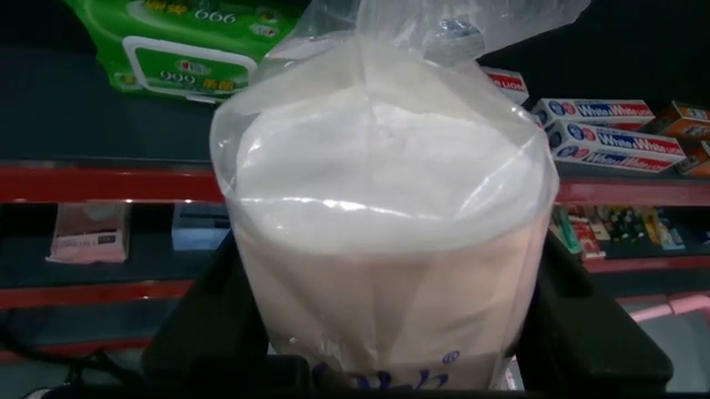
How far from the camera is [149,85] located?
37.1cm

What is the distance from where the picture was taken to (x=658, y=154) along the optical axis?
1.664 feet

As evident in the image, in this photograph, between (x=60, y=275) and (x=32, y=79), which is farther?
(x=60, y=275)

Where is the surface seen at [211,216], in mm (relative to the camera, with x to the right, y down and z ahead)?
(-281, 29, 726)

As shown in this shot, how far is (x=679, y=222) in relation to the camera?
3.456 ft

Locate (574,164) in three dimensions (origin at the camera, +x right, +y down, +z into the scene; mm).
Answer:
(308, -52, 501)

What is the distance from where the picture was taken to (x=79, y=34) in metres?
0.394

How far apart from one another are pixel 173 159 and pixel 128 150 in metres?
0.043

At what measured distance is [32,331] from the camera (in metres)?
0.906

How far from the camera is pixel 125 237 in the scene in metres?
0.686

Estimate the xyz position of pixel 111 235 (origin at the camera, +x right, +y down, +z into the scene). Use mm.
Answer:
(-443, 61, 667)

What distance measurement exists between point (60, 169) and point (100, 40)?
127 millimetres

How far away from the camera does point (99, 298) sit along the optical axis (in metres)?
0.677

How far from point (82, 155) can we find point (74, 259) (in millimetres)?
416

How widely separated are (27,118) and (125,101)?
86mm

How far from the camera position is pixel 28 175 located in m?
0.340

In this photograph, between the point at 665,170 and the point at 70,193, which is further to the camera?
the point at 665,170

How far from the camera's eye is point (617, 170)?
0.523m

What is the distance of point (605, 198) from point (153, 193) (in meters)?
0.601

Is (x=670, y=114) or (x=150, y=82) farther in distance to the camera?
(x=670, y=114)

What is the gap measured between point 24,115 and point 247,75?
0.220 metres
